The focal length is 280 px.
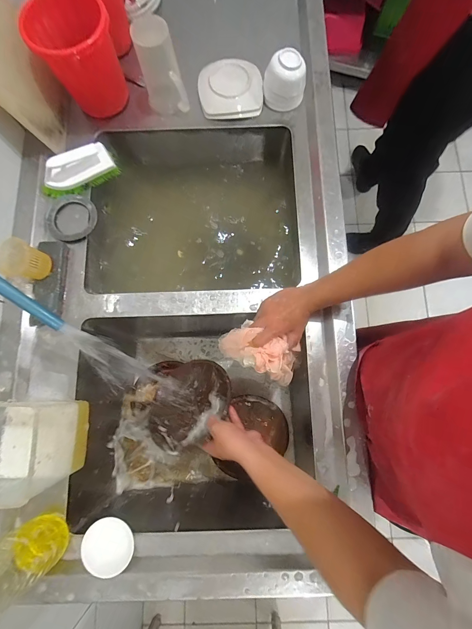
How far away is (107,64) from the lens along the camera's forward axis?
62.0 cm

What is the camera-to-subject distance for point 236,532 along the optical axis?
0.48 m

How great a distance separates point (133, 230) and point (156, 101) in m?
0.30

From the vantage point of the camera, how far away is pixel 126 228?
71.4cm

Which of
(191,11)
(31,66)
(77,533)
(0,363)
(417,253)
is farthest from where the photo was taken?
(191,11)

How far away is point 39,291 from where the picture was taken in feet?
1.96

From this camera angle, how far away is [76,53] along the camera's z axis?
0.58 metres

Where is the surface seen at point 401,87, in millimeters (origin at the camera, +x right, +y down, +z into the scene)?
(508, -691, 873)

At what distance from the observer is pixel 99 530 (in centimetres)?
48.2

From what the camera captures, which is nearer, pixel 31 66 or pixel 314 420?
pixel 314 420

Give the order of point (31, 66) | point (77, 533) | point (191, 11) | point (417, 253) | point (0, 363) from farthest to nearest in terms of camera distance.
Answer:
point (191, 11) → point (31, 66) → point (0, 363) → point (77, 533) → point (417, 253)

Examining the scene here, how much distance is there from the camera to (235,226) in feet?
2.39

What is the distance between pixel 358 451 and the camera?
48.7cm

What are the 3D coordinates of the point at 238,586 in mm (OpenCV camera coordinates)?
(5, 456, 450)

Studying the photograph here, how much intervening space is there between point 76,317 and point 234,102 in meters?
0.60

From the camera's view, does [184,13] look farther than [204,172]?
Yes

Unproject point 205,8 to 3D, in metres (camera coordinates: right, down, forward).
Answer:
(-0.081, -0.871, 0.861)

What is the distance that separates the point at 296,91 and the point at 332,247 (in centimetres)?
36.0

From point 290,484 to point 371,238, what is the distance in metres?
1.30

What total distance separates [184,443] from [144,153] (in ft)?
2.29

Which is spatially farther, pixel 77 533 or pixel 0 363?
pixel 0 363

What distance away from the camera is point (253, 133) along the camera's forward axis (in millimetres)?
690

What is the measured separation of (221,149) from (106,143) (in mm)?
274
